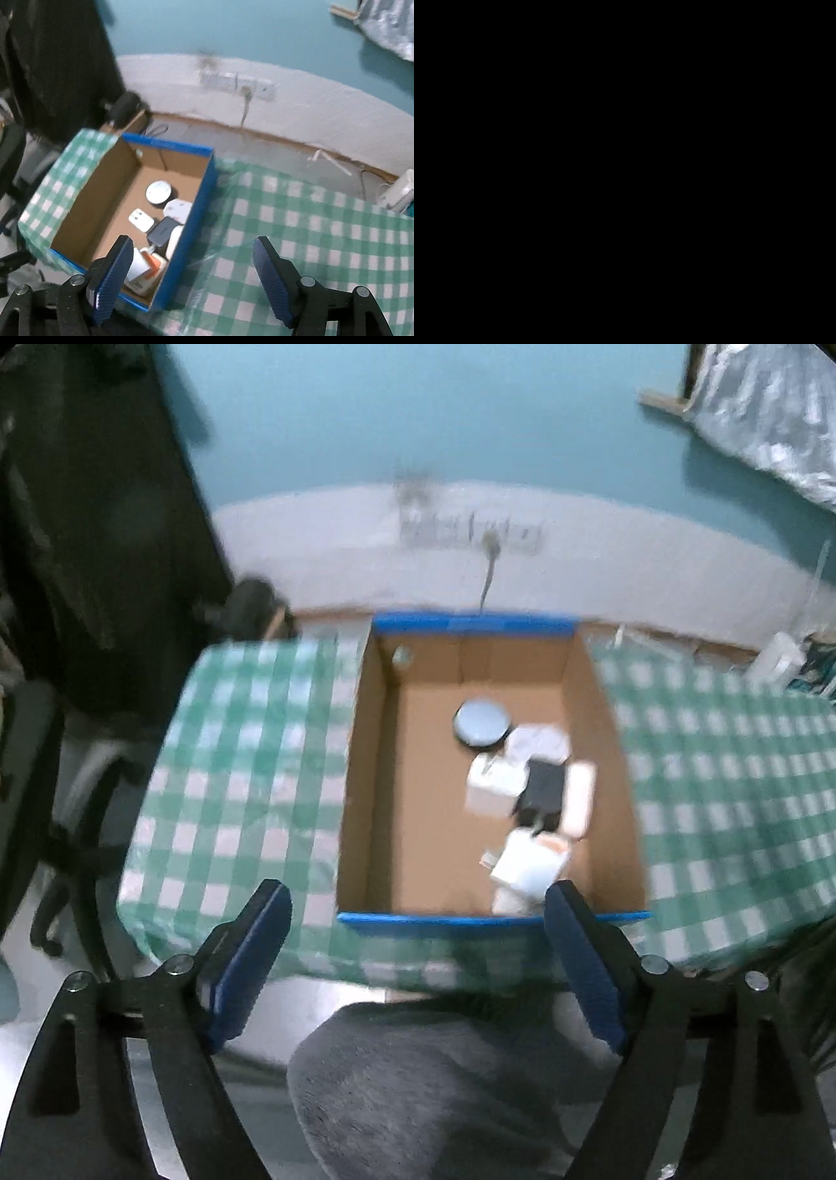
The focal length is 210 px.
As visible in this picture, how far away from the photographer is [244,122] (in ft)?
3.529

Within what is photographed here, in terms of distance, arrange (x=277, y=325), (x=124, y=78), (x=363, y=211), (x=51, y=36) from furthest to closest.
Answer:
(x=124, y=78) → (x=51, y=36) → (x=363, y=211) → (x=277, y=325)

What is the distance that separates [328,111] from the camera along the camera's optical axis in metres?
0.813

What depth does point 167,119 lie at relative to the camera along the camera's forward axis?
124.8 centimetres

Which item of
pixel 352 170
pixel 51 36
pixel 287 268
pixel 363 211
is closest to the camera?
pixel 287 268

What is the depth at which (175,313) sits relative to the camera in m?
0.309

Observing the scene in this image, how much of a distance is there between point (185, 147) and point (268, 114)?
2.271ft

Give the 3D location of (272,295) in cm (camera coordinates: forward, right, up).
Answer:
(7.8, 3.1, -5.7)

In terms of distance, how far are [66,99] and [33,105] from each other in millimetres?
191

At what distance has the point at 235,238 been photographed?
1.286 ft

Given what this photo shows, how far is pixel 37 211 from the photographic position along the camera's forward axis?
46.3cm

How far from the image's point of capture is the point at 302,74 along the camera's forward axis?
2.434ft

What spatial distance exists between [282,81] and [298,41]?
20.5cm

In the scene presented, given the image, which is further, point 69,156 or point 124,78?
point 124,78

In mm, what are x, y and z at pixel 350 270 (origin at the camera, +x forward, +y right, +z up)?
(339, 330, -217)

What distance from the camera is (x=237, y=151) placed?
3.484 ft

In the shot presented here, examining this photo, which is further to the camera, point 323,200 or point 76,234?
point 323,200

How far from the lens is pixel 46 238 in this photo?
0.410 metres

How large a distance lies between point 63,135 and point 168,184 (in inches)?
30.95

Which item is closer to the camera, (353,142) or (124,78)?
(353,142)

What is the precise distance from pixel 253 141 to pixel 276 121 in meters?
0.175

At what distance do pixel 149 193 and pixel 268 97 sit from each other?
28.50 inches

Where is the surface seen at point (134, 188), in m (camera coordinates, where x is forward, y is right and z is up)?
(0.497, -0.183, -0.049)
